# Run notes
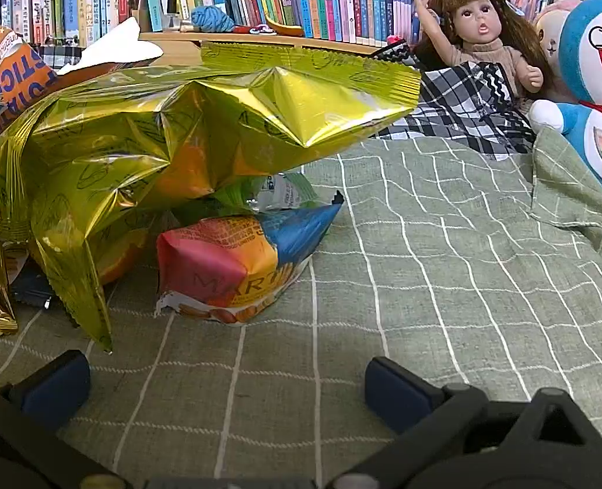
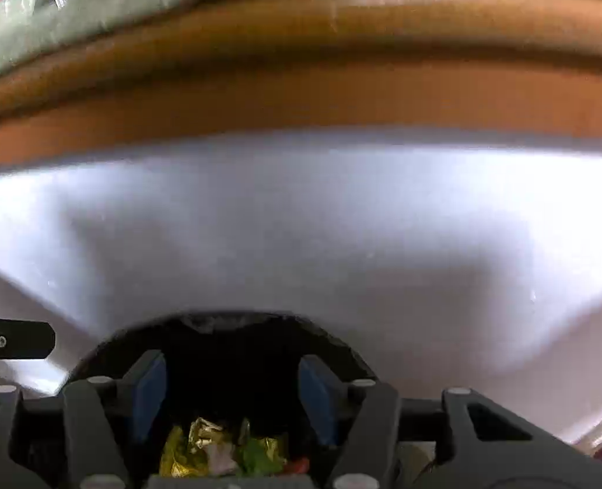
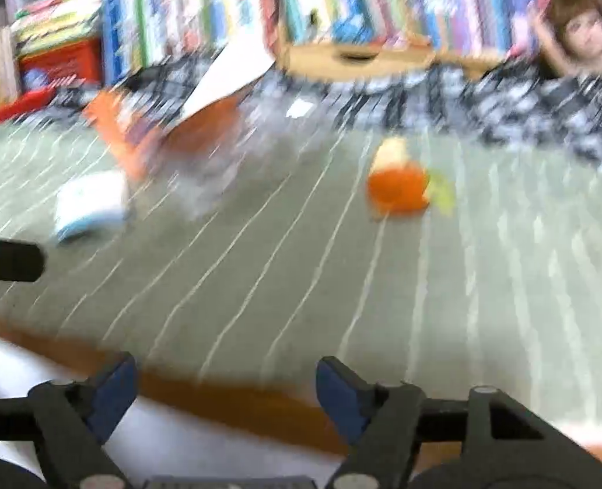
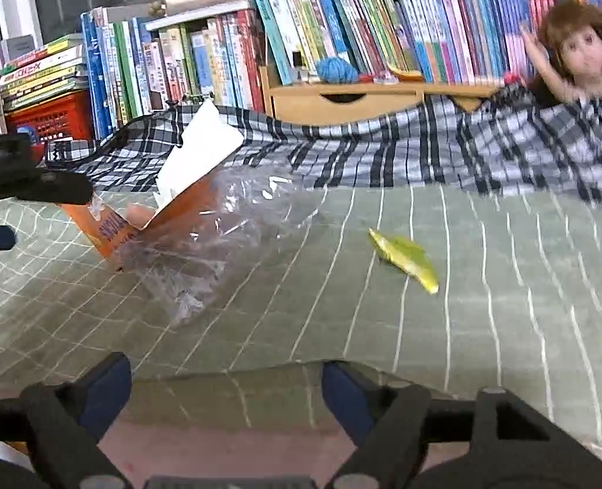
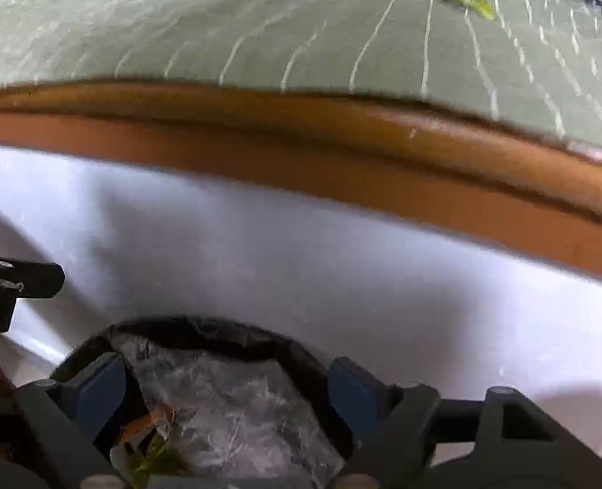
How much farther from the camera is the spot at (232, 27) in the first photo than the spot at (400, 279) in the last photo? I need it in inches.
12.2 inches
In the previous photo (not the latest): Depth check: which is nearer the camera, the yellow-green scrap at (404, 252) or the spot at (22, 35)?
the yellow-green scrap at (404, 252)
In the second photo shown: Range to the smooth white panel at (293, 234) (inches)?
roughly 11.0 inches
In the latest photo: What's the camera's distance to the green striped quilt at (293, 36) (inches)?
roughly 8.3 inches
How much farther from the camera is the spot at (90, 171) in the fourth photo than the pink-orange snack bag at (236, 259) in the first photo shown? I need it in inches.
20.7 inches
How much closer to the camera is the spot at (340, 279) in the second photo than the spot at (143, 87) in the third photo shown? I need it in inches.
17.3 inches
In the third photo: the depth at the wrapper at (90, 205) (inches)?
roughly 12.4 inches
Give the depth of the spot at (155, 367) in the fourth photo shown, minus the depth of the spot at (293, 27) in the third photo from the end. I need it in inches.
-18.1 inches
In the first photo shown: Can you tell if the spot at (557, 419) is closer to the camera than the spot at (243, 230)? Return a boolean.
true
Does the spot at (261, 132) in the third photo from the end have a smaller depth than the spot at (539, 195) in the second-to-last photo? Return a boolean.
true
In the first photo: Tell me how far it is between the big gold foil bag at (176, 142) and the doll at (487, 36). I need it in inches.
roughly 21.1 inches
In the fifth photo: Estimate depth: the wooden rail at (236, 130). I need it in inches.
roughly 8.5 inches
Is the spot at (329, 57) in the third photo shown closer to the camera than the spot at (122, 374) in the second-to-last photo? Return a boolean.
false
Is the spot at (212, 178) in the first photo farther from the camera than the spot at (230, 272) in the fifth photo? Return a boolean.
false
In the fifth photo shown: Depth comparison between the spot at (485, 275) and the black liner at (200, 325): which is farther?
the black liner at (200, 325)
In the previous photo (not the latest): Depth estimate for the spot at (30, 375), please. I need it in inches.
roughly 9.2 inches
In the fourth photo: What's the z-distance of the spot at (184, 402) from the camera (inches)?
roughly 8.5 inches
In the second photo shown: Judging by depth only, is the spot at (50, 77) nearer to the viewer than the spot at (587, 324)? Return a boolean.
true
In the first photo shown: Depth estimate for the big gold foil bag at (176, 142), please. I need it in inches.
roughly 4.2 inches
